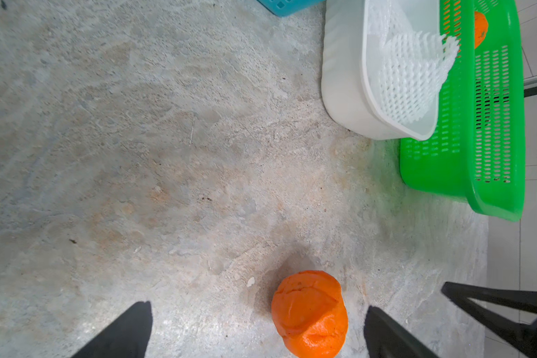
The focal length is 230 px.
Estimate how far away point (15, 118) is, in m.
0.131
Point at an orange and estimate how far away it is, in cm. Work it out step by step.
Position in the image: (310, 314)
Opposite edges: (275, 326), (346, 309)
Span in pixels = sqrt((346 - 275)^2 + (326 - 309)^2) = 73 px
True span: about 6.0 cm
Distance = focal length * true span / span in pixels = 230 * 6.0 / 73 = 18.9 cm
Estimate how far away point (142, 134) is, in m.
0.166
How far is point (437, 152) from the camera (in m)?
0.304
